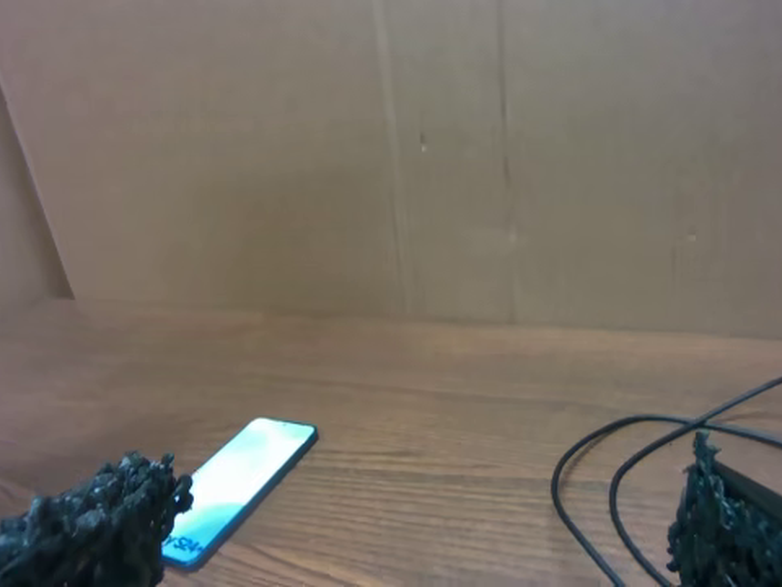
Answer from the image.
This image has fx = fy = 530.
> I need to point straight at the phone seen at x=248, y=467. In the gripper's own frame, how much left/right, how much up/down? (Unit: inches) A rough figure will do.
6 in to the left, 10 in down
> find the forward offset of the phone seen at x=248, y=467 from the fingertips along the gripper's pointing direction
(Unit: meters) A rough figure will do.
0.27 m
